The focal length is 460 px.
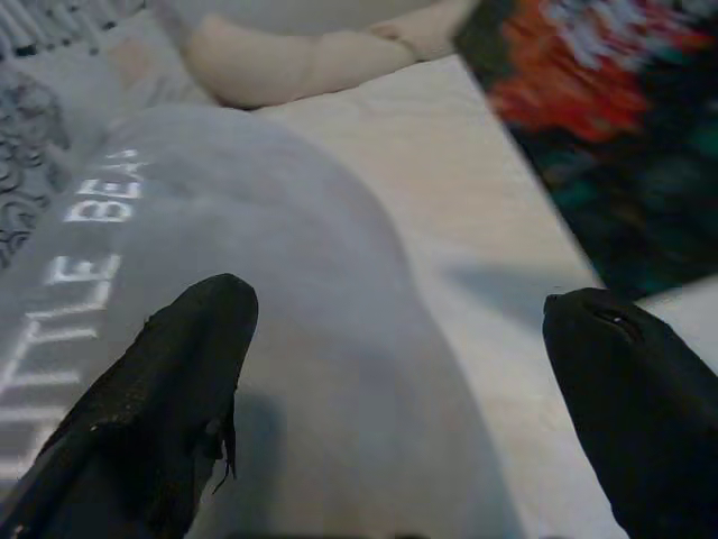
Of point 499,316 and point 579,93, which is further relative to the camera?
point 499,316

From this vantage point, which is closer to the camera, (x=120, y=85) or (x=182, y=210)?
(x=182, y=210)

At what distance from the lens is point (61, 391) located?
133mm

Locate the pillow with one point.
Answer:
(279, 292)

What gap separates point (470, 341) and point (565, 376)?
0.893ft

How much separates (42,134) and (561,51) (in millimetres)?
347

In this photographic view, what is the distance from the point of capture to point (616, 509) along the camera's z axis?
7.3 centimetres

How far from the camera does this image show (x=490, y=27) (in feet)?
0.870

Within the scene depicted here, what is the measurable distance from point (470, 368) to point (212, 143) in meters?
0.235

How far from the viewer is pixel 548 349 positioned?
0.100 meters

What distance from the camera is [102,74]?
0.493 m

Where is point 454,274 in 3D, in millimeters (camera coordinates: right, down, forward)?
(86, 5, 430)

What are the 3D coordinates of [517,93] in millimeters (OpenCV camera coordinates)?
(90, -102, 264)

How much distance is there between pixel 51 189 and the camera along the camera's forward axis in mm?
305

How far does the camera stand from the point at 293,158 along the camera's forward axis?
0.312 m

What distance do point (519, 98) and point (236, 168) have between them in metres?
0.169

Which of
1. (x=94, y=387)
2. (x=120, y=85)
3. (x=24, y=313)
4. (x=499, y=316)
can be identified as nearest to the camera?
(x=94, y=387)

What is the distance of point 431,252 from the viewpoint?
1.538 ft
